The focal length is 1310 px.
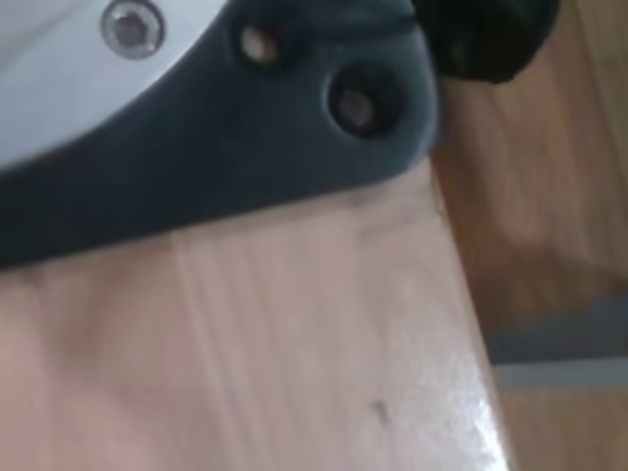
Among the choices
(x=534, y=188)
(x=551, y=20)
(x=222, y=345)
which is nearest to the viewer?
(x=222, y=345)

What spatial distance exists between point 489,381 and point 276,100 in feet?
0.176

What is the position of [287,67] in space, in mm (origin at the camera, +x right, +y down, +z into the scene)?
(-4, -25, 196)

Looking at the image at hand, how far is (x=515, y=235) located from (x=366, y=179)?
860mm

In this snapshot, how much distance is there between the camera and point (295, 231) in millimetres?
197

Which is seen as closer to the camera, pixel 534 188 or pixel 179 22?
pixel 179 22

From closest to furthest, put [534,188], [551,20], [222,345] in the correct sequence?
[222,345] → [551,20] → [534,188]

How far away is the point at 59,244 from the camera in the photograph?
16.4 cm

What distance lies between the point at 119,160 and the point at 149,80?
1.1 cm

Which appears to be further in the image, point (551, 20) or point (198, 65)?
point (551, 20)

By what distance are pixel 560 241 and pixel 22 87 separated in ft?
3.075

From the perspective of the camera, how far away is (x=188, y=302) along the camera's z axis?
0.191m

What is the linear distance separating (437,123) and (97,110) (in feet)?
0.196

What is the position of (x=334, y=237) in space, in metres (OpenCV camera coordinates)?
(0.003, 0.000, 0.199)

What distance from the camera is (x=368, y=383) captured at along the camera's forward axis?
7.80 inches

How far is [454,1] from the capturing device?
0.669ft

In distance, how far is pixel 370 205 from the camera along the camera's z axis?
0.201 m

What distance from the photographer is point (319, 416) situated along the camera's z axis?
0.195m

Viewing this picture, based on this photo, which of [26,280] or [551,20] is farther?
[551,20]

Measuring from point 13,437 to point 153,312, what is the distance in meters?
0.027

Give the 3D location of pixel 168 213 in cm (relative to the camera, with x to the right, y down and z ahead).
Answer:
(-2.1, -0.3, 18.8)

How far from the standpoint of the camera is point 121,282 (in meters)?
0.188

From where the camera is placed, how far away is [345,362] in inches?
7.76
